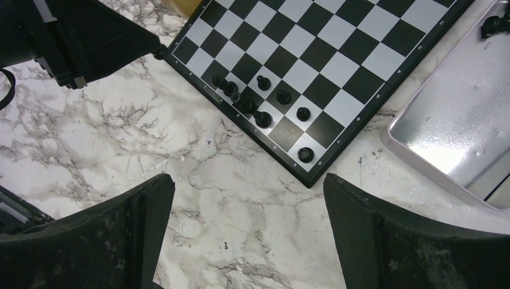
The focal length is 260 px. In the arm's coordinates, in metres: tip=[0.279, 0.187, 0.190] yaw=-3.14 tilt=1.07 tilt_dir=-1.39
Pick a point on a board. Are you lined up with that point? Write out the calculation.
Board: at (337, 50)
Where the gripper would land if it went straight down: (298, 184)
Offset right in the picture ≈ 0.053 m
Offset up in the picture ≈ 0.150 m
Picture right, in the arm's axes = (cos(yaw), sin(yaw)) = (cos(-3.14), sin(-3.14)) = (-1.000, -0.002)
Picture up, in the arm's axes = (-sin(yaw), cos(yaw)) = (0.002, -1.000)
Move = offset right * picture right + offset up * picture up = 0.053 * (-1.000, -0.002) + 0.150 * (0.002, -1.000) = (-0.053, -0.150) m
Goal = tip + move = (0.279, 0.187) + (-0.053, -0.150) = (0.226, 0.037) m
Length of the move = sqrt((-0.053)^2 + (-0.150)^2) = 0.159 m
Lined up (within 0.02 m)? 0.159 >= 0.02, so no
